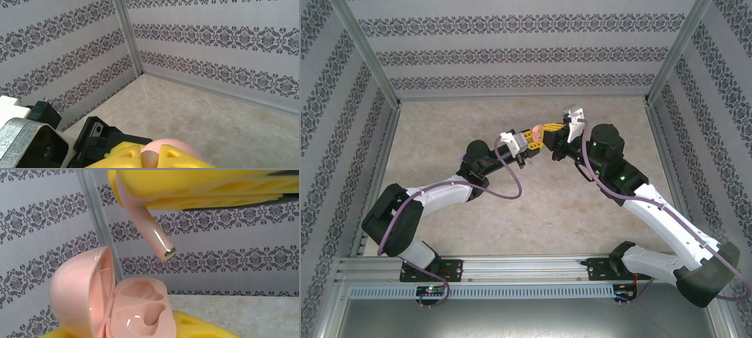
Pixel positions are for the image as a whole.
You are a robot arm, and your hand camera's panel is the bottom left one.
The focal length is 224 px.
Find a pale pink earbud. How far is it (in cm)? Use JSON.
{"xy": [147, 225], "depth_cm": 6.6}
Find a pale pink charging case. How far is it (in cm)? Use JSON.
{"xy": [141, 330], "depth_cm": 7.0}
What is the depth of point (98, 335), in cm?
6.3
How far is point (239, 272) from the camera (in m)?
0.640
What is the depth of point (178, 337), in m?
0.068
